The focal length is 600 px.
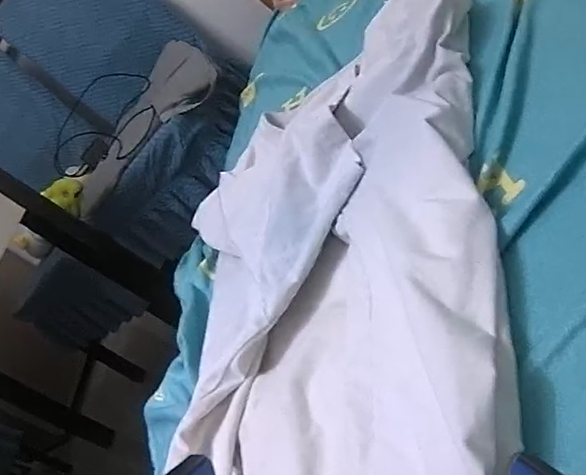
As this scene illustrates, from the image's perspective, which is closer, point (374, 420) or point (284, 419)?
point (374, 420)

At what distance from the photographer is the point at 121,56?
1435 millimetres

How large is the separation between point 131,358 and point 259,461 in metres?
1.49

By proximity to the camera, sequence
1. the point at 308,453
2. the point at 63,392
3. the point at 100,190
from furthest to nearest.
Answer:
the point at 63,392
the point at 100,190
the point at 308,453

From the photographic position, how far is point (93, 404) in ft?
6.08

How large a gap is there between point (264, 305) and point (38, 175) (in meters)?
1.34

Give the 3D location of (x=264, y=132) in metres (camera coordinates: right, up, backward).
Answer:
(-0.032, 0.117, -0.661)

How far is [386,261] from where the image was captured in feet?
1.09

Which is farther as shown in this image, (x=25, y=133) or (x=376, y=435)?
(x=25, y=133)

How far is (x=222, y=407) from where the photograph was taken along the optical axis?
414 millimetres

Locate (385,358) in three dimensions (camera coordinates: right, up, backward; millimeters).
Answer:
(47, -62, -302)

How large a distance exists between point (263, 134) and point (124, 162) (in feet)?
2.12

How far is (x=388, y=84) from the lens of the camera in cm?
45.2

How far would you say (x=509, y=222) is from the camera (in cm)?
31.5

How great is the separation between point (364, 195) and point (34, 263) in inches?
54.00

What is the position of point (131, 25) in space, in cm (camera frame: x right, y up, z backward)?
(-40.5, 53.2, -139.6)

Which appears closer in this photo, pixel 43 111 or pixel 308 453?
pixel 308 453

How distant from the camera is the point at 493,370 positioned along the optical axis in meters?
0.23

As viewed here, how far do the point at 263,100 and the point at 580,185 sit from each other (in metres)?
0.57

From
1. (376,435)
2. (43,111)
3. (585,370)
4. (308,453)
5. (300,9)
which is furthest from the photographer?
(43,111)

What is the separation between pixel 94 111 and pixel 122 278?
0.65 metres

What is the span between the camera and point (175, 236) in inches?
52.67

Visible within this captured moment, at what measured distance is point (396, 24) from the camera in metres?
0.47
